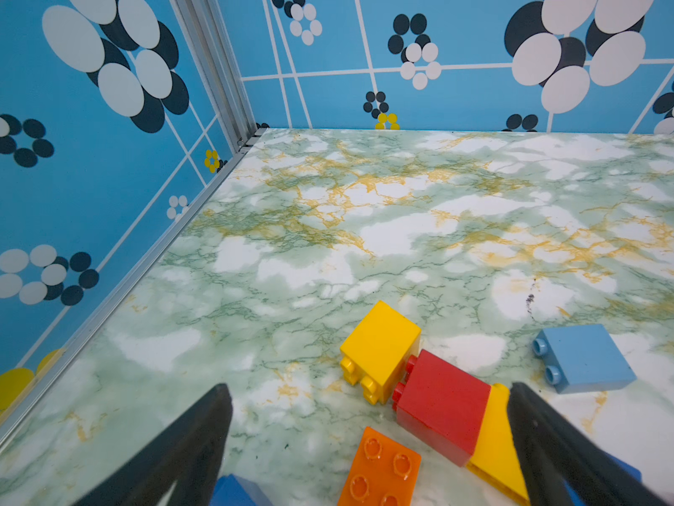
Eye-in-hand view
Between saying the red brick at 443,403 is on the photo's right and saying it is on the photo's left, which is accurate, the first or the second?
the first
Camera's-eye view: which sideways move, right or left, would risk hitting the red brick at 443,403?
right
